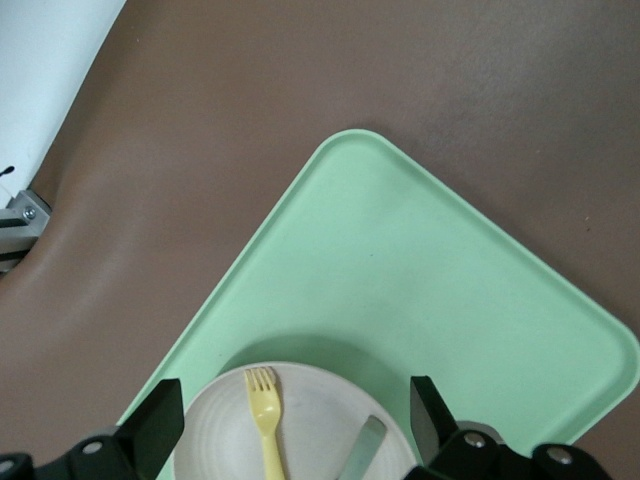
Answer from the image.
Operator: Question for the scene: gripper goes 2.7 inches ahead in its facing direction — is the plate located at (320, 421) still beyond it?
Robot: Yep.
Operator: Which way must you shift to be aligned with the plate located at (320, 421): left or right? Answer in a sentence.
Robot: From the hand's current position, the plate located at (320, 421) is to the right.
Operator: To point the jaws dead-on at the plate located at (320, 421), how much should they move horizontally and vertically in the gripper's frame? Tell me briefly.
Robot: Go 0.4 inches to the right and 3.9 inches down.
